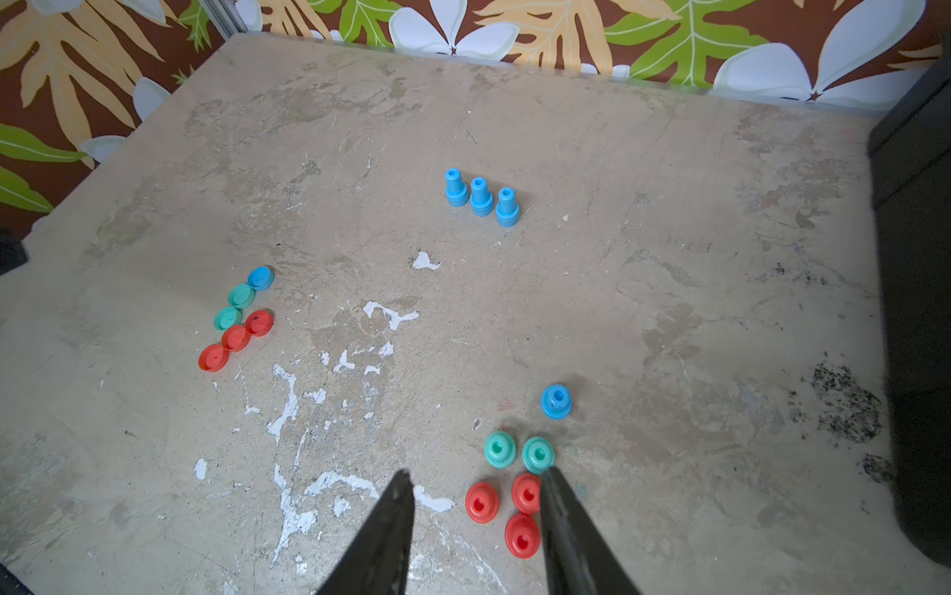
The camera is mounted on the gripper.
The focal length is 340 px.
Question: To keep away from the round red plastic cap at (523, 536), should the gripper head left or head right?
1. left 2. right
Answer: 1.

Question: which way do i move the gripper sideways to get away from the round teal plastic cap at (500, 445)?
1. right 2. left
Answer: 2.

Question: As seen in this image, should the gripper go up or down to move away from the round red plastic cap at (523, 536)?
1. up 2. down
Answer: 1.

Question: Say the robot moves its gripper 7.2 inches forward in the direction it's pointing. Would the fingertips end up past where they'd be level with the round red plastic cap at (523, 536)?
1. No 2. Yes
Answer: 2.

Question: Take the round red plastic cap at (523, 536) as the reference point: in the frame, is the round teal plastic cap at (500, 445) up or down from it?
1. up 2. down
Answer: 1.

